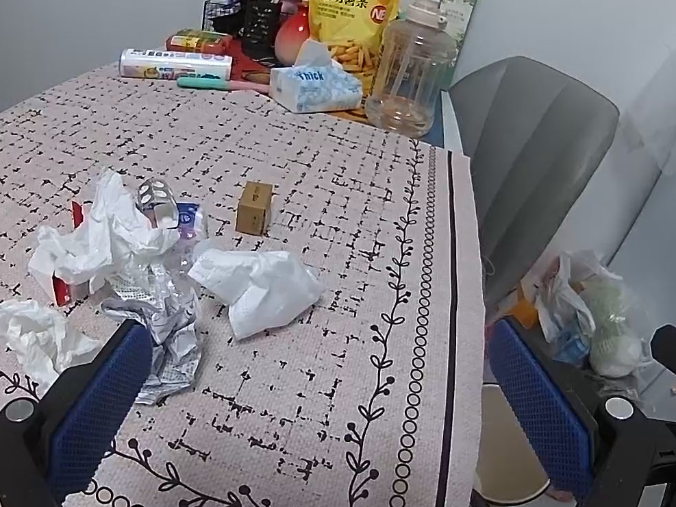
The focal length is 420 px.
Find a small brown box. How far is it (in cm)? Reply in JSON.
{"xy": [254, 209], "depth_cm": 38.0}
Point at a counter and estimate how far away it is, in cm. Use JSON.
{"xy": [292, 451], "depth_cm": 23.0}
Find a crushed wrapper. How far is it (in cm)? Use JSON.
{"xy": [168, 348], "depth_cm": 23.7}
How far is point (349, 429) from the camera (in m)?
0.25
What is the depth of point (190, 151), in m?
0.51
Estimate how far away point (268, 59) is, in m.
0.92
